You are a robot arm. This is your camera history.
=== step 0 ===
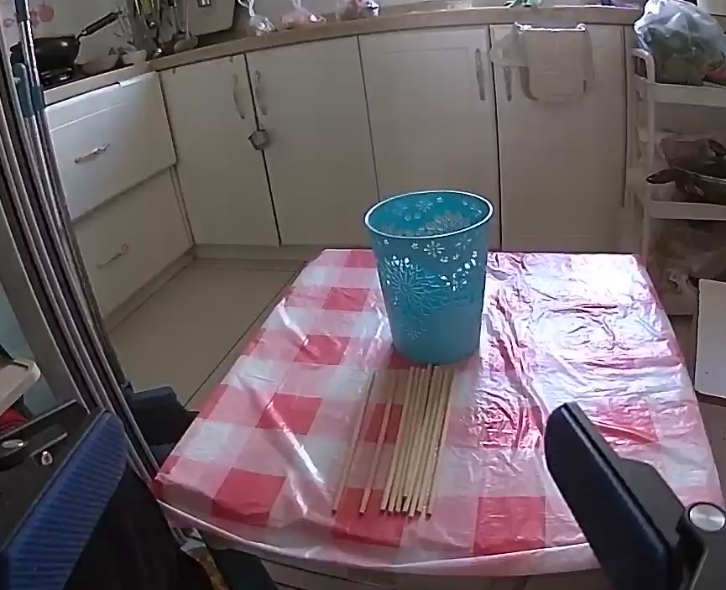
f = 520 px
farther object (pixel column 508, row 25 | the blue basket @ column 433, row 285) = pixel column 508, row 25
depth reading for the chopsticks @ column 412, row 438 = 0.463 m
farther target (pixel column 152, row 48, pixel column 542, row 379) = pixel column 152, row 48
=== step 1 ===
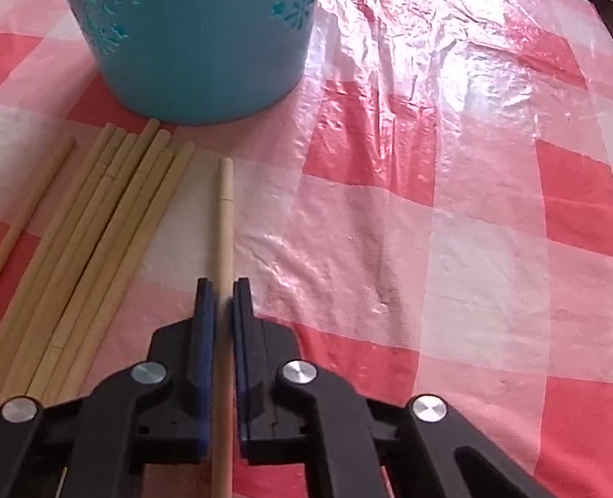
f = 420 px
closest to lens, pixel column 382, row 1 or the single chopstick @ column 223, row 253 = the single chopstick @ column 223, row 253
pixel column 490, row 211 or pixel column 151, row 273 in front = pixel column 151, row 273
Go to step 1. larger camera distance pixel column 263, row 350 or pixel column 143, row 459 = pixel column 263, row 350
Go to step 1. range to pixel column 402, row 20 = 0.209 m
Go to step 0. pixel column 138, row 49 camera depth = 1.885 m
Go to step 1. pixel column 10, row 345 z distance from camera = 0.113 m
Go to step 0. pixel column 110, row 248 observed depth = 1.455 m
